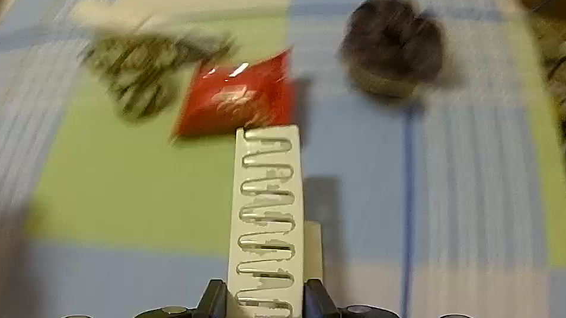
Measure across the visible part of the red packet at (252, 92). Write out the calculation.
Physical span ≈ 6.4 cm
Edge pixels: (182, 106), (291, 85)
Span in pixels = √((291 − 182)² + (106 − 85)²) = 111 px
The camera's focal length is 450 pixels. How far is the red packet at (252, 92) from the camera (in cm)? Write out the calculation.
Depth = focal length × physical span / span in pixels = 450 × 6.4 / 111 = 25.9 cm
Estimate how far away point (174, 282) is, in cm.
22.1
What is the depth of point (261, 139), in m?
0.172
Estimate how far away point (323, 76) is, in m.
0.263
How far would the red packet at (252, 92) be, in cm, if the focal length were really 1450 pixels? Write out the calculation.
Depth = focal length × physical span / span in pixels = 1450 × 6.4 / 111 = 83.6 cm
